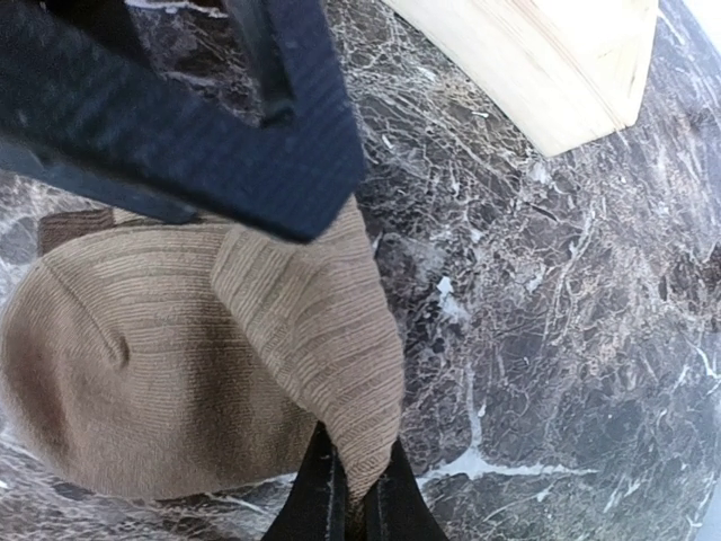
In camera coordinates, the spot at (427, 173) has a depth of 6 in.
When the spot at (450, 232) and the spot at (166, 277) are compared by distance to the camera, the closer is the spot at (166, 277).
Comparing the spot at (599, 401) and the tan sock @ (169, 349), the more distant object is the spot at (599, 401).
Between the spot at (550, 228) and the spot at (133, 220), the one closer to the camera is the spot at (133, 220).
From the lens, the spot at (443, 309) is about 6 in away.
